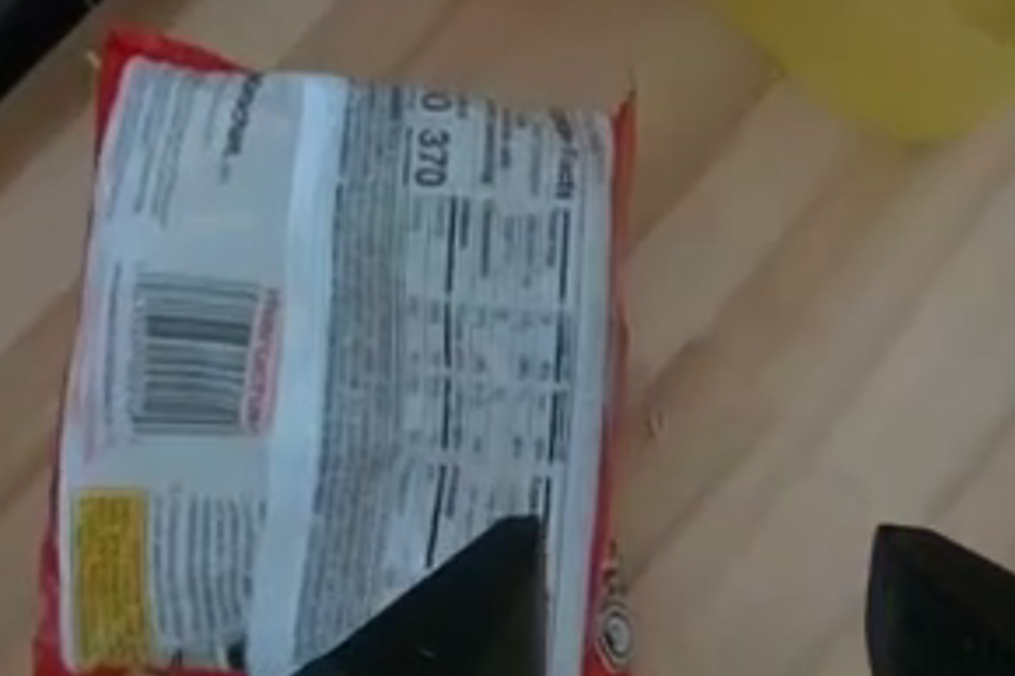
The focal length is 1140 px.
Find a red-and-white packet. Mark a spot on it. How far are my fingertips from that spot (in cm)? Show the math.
Where the fingertips would meet: at (725, 581), depth ≈ 11.0 cm
Red-and-white packet: at (344, 373), depth ≈ 20.5 cm
Ahead = object depth − fingertip depth = 20.5 − 11.0 = 9.5 cm
Right of the fingertips ≈ -6.0 cm
Down from the fingertips ≈ -2.1 cm
Distance = √(ahead² + right² + down²) = √(9.5² + (-6.0)² + (-2.1)²) = 11.4 cm
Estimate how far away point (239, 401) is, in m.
0.203
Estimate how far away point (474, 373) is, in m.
0.211
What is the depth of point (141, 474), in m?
0.202
